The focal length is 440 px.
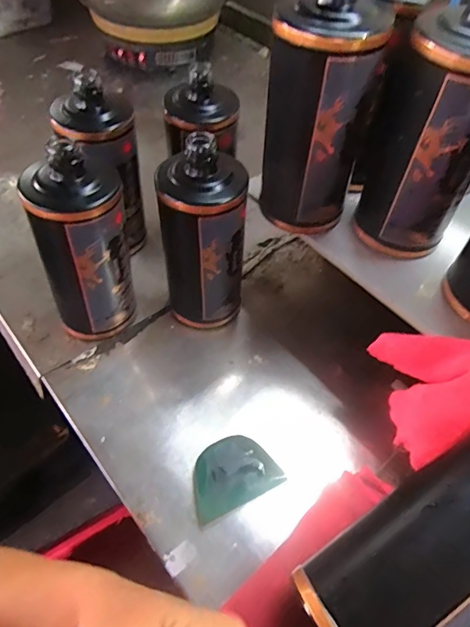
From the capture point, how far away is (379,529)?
0.259 m

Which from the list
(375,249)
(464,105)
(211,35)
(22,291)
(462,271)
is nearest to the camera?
(464,105)

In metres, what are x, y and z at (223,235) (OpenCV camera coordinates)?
(-0.010, -0.068, 0.382)

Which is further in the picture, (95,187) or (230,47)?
(230,47)

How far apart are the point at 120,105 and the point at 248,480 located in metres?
0.364

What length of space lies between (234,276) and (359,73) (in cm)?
20.5

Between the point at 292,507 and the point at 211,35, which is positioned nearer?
the point at 292,507

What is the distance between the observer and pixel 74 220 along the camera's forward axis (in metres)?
0.343

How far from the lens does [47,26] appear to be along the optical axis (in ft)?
2.891

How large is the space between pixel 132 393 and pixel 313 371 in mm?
186

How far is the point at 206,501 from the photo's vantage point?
361 millimetres

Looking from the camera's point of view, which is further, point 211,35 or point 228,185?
point 211,35

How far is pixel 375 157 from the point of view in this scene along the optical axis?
1.185 feet

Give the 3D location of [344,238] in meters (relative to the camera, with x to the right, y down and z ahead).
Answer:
(0.101, -0.069, 0.401)

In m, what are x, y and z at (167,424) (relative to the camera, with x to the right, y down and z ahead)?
(-0.063, 0.103, 0.406)

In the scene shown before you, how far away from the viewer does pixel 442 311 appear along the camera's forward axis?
0.352 meters

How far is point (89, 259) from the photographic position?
0.371 meters

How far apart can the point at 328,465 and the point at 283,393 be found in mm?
78

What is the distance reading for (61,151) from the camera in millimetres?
335

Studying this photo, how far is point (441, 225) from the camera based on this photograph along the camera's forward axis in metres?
0.370

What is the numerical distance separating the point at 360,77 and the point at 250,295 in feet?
0.861

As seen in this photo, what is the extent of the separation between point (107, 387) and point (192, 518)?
148mm

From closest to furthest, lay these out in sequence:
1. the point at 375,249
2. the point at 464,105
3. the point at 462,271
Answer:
the point at 464,105
the point at 462,271
the point at 375,249
